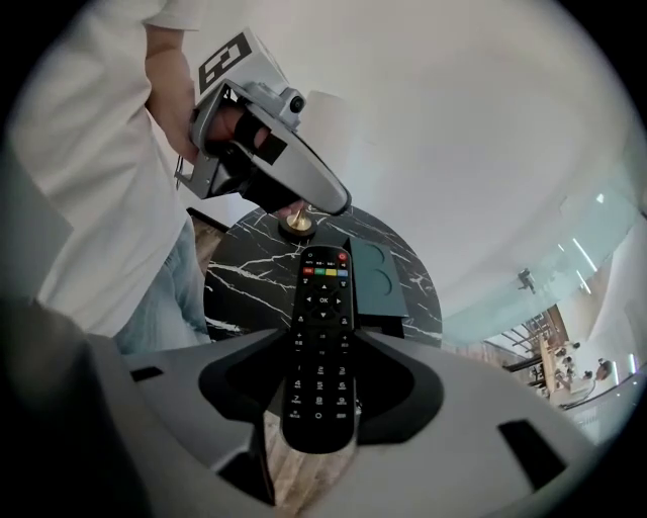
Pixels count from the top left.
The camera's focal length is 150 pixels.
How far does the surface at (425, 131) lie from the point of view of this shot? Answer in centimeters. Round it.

40 cm

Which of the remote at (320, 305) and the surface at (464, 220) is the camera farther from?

the surface at (464, 220)

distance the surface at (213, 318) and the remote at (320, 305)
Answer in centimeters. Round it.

31 cm

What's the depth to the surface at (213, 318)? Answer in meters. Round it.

0.28 m

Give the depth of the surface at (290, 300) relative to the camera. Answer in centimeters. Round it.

36 cm

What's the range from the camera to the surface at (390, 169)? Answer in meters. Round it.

0.55 m

